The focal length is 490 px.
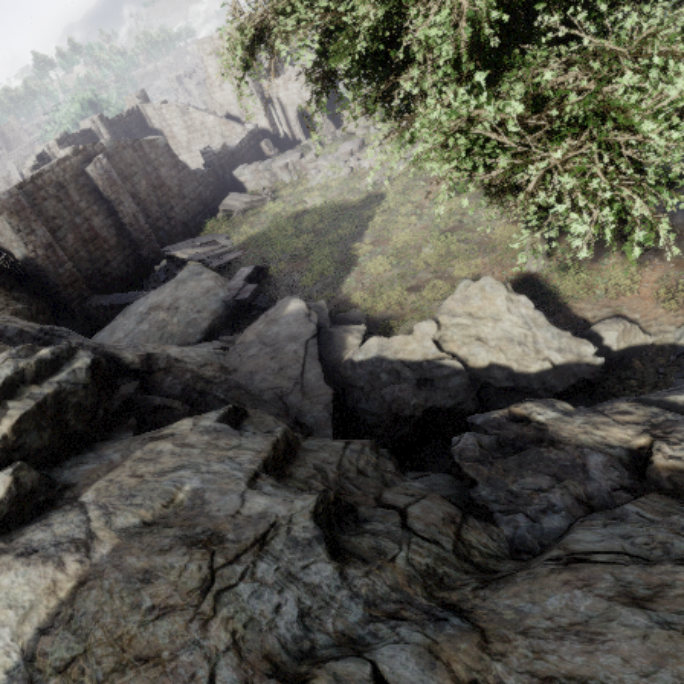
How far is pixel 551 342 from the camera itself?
9.57 m

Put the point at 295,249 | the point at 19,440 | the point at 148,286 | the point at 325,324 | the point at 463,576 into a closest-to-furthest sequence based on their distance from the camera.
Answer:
the point at 463,576 < the point at 19,440 < the point at 325,324 < the point at 295,249 < the point at 148,286

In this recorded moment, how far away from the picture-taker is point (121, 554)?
403 centimetres

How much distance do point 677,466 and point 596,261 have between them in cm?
975

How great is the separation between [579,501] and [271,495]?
2.90 metres

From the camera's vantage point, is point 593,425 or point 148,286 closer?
point 593,425

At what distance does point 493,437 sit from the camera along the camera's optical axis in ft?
21.0

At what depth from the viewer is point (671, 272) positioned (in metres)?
11.9

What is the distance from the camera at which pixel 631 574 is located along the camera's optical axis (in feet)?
11.2

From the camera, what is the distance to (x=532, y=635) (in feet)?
10.4

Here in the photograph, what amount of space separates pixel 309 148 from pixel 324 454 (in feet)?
113

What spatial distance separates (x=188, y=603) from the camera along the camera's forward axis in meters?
3.55

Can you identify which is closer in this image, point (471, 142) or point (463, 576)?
point (463, 576)

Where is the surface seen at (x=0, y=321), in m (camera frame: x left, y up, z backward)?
(8.39, 0.56, -11.80)

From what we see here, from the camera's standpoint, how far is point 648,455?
525 cm

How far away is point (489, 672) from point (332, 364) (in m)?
9.73

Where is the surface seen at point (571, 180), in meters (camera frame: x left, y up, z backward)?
(-2.22, 1.58, -4.65)

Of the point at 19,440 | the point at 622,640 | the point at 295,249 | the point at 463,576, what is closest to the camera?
the point at 622,640

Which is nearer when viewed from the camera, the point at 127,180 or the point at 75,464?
the point at 75,464

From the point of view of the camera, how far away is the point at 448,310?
10.7 metres

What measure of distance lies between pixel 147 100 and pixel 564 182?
4145 cm

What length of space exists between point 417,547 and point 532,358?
6350mm

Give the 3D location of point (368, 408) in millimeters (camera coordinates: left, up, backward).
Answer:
(-563, -1374, -10837)
